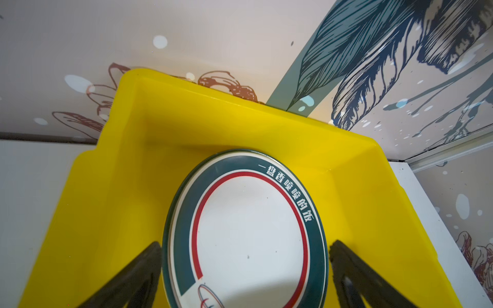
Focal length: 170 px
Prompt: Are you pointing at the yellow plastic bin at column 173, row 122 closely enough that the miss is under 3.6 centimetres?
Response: Nope.

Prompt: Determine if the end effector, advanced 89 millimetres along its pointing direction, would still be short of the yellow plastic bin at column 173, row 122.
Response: Yep.

